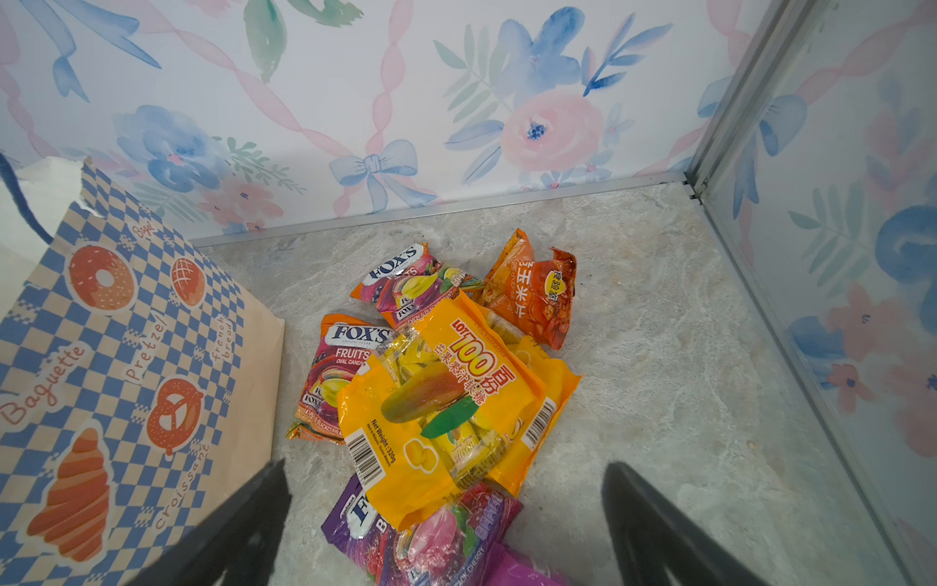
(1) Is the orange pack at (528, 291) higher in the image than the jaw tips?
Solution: yes
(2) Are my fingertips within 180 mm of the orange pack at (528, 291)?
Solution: no
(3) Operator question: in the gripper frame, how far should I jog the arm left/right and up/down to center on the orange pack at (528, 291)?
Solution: right: 100 mm / down: 78 mm
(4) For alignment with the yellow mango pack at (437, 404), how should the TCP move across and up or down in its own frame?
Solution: left: 3 mm / down: 131 mm
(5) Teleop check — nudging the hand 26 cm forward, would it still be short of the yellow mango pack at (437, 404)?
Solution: no
